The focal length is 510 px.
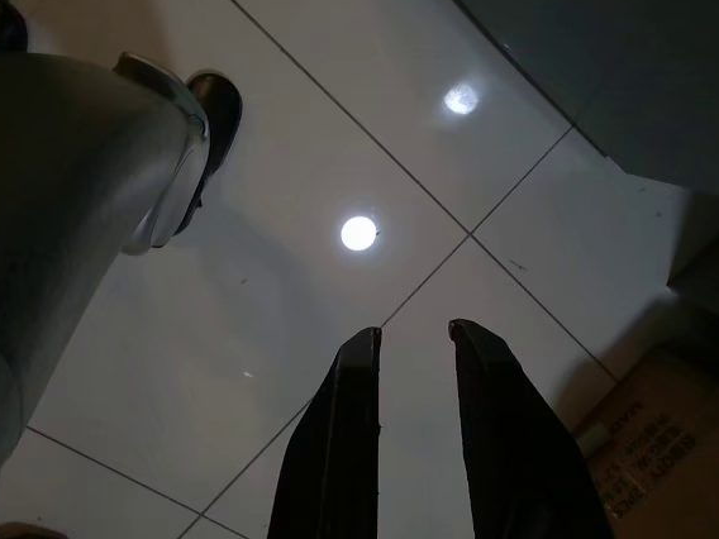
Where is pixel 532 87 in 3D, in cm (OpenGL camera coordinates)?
(21.2, 22.2, -61.2)

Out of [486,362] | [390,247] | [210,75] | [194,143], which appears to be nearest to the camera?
[486,362]

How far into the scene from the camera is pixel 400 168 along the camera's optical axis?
2.050 feet

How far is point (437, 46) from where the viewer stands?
0.581 m

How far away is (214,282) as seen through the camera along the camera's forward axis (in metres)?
0.636

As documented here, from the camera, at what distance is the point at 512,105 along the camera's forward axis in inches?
24.24

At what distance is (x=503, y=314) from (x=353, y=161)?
0.295 meters

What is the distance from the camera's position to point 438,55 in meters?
0.584

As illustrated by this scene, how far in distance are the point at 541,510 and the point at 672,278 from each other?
2.619 ft

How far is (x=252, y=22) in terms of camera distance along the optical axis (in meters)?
0.551

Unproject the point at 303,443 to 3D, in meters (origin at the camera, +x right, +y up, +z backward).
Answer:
(-0.008, -0.025, -0.076)

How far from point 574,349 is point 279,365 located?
1.380ft

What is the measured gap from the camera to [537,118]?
0.625 metres

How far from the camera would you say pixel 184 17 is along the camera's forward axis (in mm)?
541

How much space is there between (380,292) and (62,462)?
18.75 inches

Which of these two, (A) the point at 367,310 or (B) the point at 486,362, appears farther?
(A) the point at 367,310

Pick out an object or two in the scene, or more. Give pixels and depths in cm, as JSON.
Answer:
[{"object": "cardboard box", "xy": [687, 459], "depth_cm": 62.1}]

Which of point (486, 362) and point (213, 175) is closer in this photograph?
point (486, 362)
